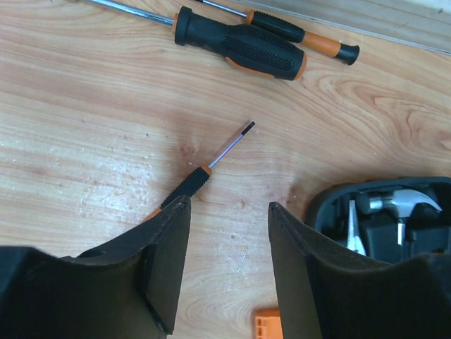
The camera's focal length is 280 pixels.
forward TCP travel left to the black tool case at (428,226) (centimeters) = 3.1
the orange-handled screwdriver at (347,53) forward distance from tips along the gripper's axis (centimeters) = 13.4
lateral correction for the black tool case = right
